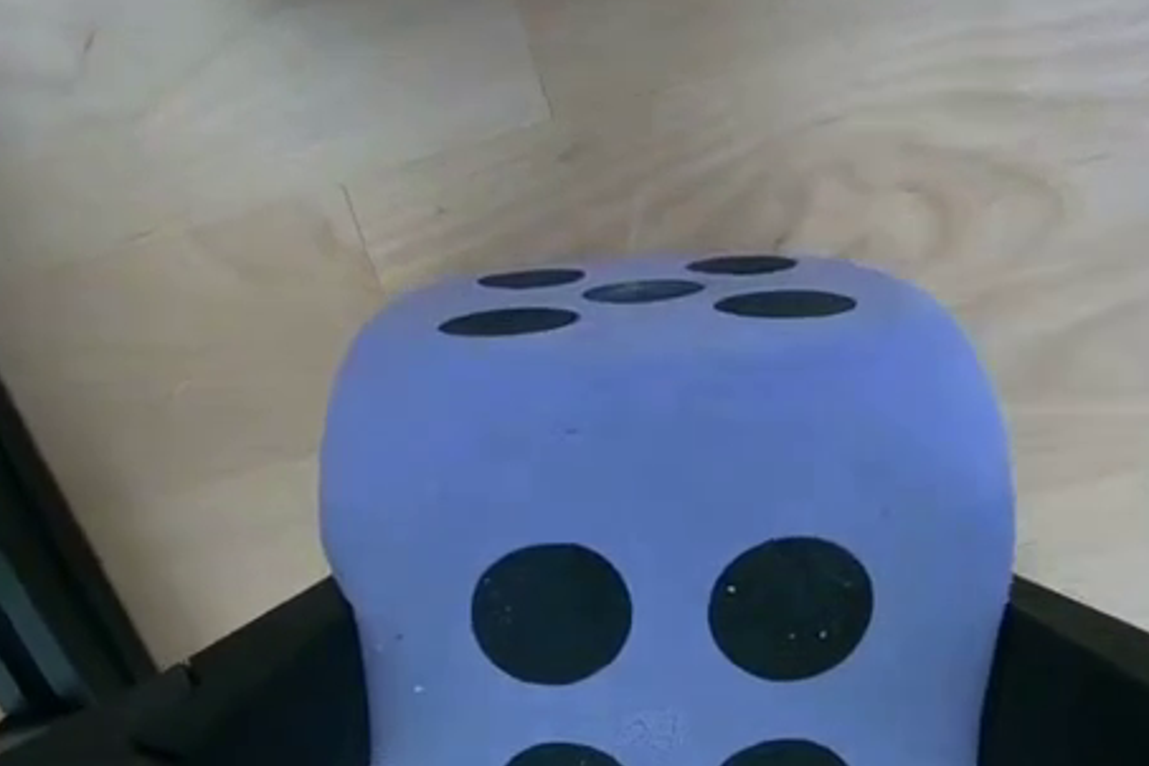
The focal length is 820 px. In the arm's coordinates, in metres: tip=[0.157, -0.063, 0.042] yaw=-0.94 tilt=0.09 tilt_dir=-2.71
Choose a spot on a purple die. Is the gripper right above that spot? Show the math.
Purple die: at (665, 584)
Going straight down, the gripper lands at: (653, 582)
Offset right in the image ≈ -0.001 m
Offset up in the image ≈ 0.017 m
Image right, in the arm's axes = (cos(yaw), sin(yaw)) = (cos(-0.94), sin(-0.94)) = (0.590, -0.808)
Image up, in the arm's axes = (-sin(yaw), cos(yaw)) = (0.808, 0.590)
Move = offset right × image right + offset up × image up = -0.001 × (0.590, -0.808) + 0.017 × (0.808, 0.590) = (0.013, 0.011) m
New position = tip + move = (0.157, -0.063) + (0.013, 0.011) = (0.170, -0.052) m
Distance to move = √(0.013² + 0.011²) = 0.017 m
Lined up (within 0.02 m)? 0.017 < 0.02, so yes
